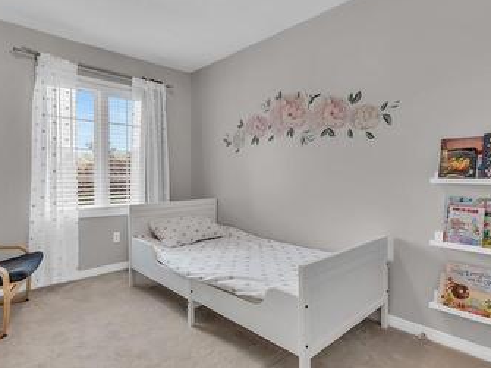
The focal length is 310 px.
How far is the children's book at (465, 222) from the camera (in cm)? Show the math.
Edges: (464, 203), (464, 245)
Actual span ≈ 24.4 cm
Span in pixels = 245 - 203 = 42 px
Distance = focal length · actual span / span in pixels = 310 · 24.4 / 42 = 180.1 cm
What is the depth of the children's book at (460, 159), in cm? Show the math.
Edges: (439, 155), (481, 155)
Actual span ≈ 25.7 cm
Span in pixels = 481 - 439 = 42 px
Distance = focal length · actual span / span in pixels = 310 · 25.7 / 42 = 189.7 cm
